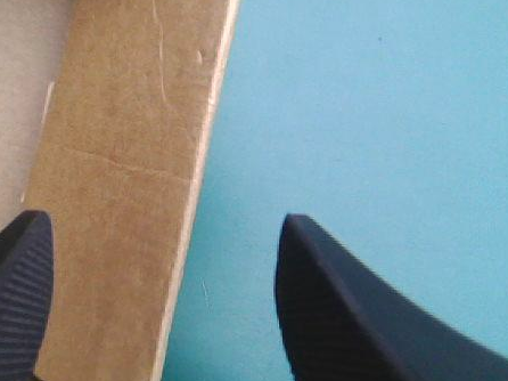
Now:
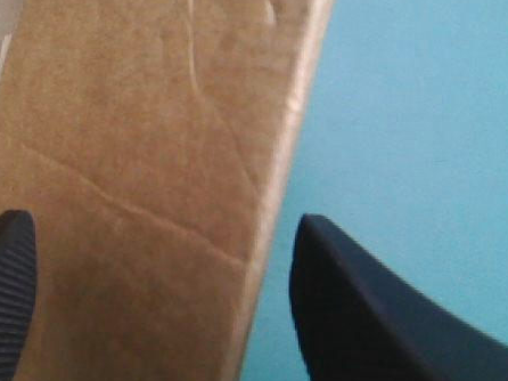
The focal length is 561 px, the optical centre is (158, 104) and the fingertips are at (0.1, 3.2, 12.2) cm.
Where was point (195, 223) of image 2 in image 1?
[165, 167]
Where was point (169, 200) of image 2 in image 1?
[152, 159]
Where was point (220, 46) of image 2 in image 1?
[176, 76]
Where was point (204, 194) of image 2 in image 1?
[169, 152]
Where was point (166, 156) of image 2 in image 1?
[150, 137]
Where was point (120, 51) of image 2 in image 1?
[123, 84]
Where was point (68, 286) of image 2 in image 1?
[99, 217]
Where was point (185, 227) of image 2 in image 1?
[160, 170]
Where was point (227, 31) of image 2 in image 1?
[179, 68]
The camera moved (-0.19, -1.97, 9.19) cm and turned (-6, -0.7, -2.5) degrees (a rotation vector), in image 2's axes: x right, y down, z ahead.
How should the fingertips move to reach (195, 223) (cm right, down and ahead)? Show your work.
Same point in image 1: (165, 167)
Lens distortion: small
Without the rotation = (165, 167) rotated by (6, 0.7, 2.5) degrees = (170, 108)
Parallax in y = 108 - 223 = -115 px
Pixels from centre = 108 - 104 = 4 px
Depth = (focal length · move down - pixels from centre · move ahead) / parallax = (561 · (-1.97) - 4 · 9.19) / (-115) = (-1105.17 - 36.76) / (-115) = -1141.93 / (-115) = 9.9 cm
Right of the camera = (x - centre x) · depth / focal length = (195 - 158) · 9.9 / 561 = 0.7 cm
Down from the camera = (y - centre y) · depth / focal length = (223 - 104) · 9.9 / 561 = 2.1 cm
Offset = (right, down, depth) - fingertips = (0.7, 2.1, 9.9) - (0.1, 3.2, 12.2) = (0.6, -1.1, -2.3) cm
Between the fingers? no
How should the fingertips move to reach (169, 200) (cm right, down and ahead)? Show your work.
Same point in image 1: (152, 159)
Lens distortion: small
Without the rotation = (152, 159) rotated by (6, 0.7, 2.5) degrees = (158, 100)
Parallax in y = 100 - 200 = -100 px
Pixels from centre = 100 - 104 = -4 px
Depth = (focal length · move down - pixels from centre · move ahead) / parallax = (561 · (-1.97) - (-4) · 9.19) / (-100) = (-1105.17 - (-36.76)) / (-100) = -1068.41 / (-100) = 10.7 cm
Right of the camera = (x - centre x) · depth / focal length = (169 - 158) · 10.7 / 561 = 0.2 cm
Down from the camera = (y - centre y) · depth / focal length = (200 - 104) · 10.7 / 561 = 1.8 cm
Offset = (right, down, depth) - fingertips = (0.2, 1.8, 10.7) - (0.1, 3.2, 12.2) = (0.1, -1.4, -1.5) cm
Between the fingers? no
